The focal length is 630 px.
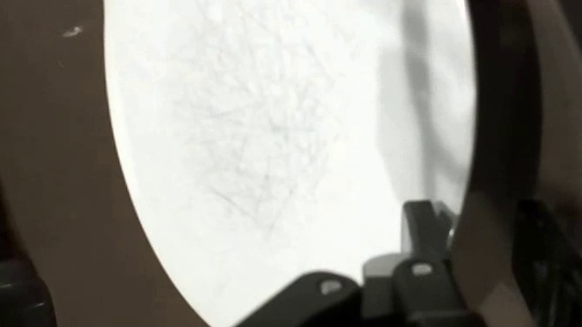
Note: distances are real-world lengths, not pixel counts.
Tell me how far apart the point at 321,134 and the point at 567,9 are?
0.318 ft

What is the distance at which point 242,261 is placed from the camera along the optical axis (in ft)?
0.865

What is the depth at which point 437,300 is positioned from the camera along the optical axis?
0.374ft

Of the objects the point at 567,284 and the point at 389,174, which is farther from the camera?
the point at 389,174

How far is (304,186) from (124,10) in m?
0.127

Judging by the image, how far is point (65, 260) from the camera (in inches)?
18.41

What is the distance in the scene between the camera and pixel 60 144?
1.428ft

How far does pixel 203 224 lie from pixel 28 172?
0.259 metres

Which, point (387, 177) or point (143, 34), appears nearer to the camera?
point (387, 177)

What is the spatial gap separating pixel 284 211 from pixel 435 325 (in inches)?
6.08

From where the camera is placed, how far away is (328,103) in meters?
0.228

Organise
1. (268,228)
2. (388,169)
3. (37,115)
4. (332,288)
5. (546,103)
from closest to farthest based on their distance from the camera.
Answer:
(332,288), (546,103), (388,169), (268,228), (37,115)

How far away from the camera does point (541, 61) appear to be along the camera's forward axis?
17.0cm

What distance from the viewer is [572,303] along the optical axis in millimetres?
115

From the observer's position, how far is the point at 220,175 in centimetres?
27.6

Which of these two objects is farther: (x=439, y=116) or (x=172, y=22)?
(x=172, y=22)

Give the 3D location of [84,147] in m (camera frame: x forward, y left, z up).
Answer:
(0.408, 0.126, 0.009)

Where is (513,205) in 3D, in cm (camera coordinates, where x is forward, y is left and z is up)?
(18.4, -6.7, -1.3)

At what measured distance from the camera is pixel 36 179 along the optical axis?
48.0 cm

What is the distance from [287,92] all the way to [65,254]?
286 millimetres

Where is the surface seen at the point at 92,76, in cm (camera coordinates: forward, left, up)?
(38.1, 11.2, 5.0)

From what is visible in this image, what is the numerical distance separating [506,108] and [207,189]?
0.143m

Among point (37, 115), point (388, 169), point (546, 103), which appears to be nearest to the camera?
point (546, 103)
